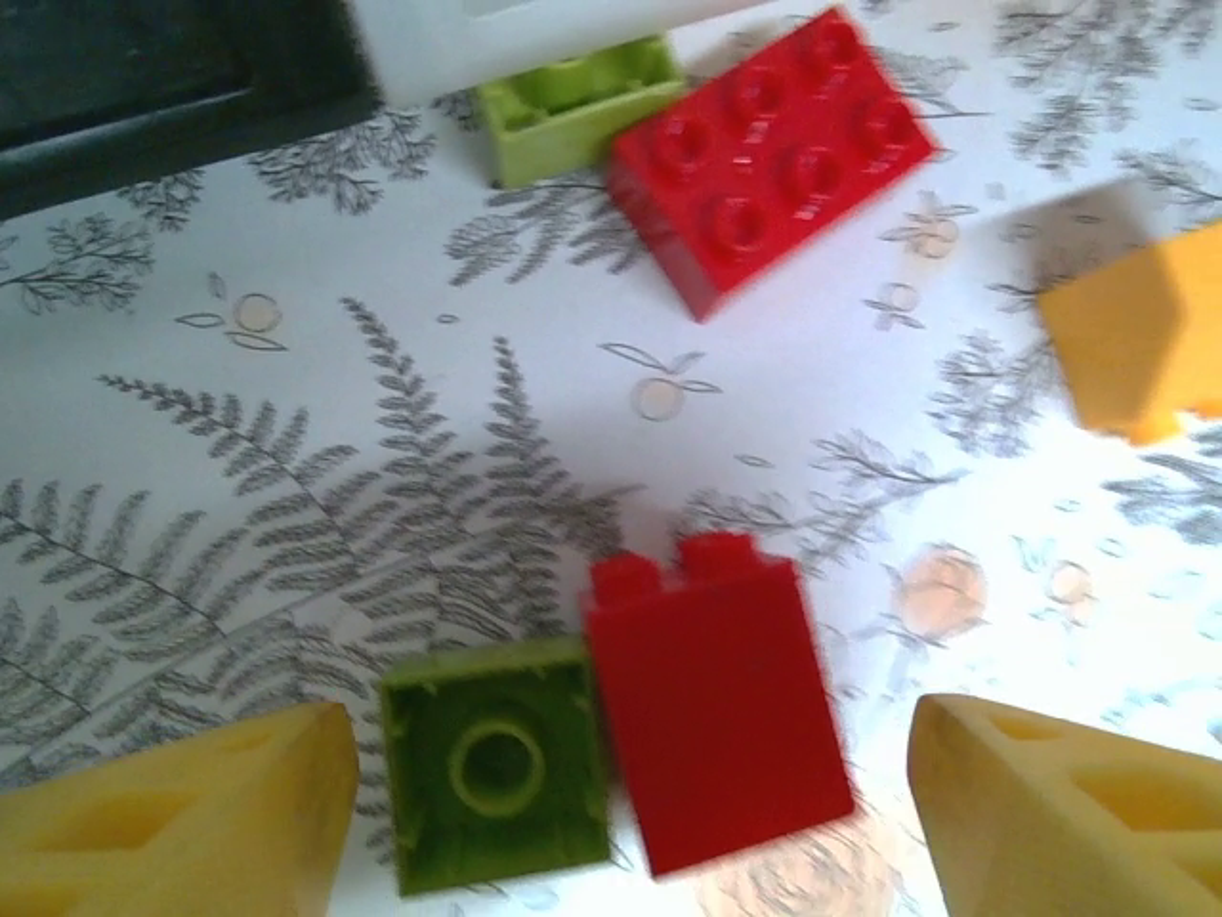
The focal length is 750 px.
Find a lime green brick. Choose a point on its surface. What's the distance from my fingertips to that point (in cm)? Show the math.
Where the fingertips would meet: at (631, 732), depth ≈ 9.4 cm
Lime green brick: at (554, 119), depth ≈ 11.7 cm
Ahead = object depth - fingertip depth = 11.7 - 9.4 = 2.3 cm
Right of the fingertips ≈ -1.2 cm
Down from the fingertips ≈ -8.8 cm
Distance = √(ahead² + right² + down²) = √(2.3² + (-1.2)² + (-8.8)²) = 9.2 cm
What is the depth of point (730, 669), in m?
0.106
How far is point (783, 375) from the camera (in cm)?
14.1
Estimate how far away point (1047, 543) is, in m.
0.144
